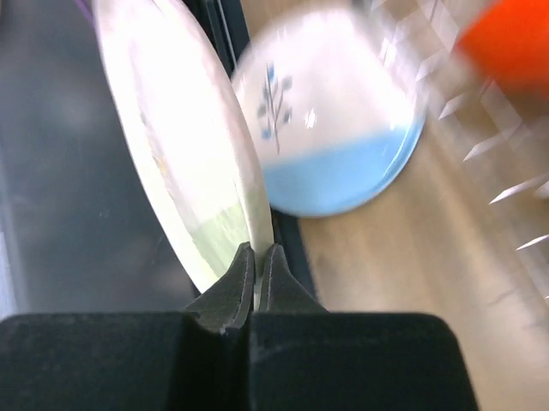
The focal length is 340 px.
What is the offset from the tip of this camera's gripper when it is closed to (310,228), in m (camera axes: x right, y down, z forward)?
(0.040, 0.002, 0.200)

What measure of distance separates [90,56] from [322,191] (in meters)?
0.401

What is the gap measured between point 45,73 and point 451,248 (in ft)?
2.018

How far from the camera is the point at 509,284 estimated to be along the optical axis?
27.7cm

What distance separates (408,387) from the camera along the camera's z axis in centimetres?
3.0

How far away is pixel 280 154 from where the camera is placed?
34.6 cm

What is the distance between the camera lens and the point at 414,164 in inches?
12.01

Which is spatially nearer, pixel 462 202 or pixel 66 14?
pixel 462 202

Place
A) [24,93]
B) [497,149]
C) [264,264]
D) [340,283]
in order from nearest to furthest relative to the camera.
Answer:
[264,264], [497,149], [340,283], [24,93]

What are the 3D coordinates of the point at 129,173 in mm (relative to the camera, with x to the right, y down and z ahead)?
(-197, -46, 451)

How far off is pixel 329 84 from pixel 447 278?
207 mm

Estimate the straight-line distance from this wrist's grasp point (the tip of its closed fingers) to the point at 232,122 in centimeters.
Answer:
5.8

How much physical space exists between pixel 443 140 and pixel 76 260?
0.512 meters

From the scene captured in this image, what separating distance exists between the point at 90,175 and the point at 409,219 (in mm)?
433

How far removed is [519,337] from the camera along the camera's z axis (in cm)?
27.5

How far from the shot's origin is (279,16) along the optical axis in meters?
0.356

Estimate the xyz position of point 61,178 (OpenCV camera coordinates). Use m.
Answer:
(-0.331, -0.044, 0.511)

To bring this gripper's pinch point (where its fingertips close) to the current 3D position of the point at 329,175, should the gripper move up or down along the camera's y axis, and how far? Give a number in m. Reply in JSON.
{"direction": "up", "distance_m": 0.050}

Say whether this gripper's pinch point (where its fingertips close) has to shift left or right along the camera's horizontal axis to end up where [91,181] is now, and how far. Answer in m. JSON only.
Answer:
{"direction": "left", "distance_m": 0.262}

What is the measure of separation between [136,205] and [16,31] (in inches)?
15.37

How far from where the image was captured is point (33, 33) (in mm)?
532

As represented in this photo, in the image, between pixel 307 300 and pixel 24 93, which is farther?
pixel 24 93

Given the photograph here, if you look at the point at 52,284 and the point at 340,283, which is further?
the point at 52,284

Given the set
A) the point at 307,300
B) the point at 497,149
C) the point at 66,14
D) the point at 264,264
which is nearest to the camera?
the point at 307,300

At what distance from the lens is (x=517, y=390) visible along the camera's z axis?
27.7cm

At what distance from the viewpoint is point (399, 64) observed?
0.946 ft

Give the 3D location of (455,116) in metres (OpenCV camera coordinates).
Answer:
(0.156, -0.079, 0.290)
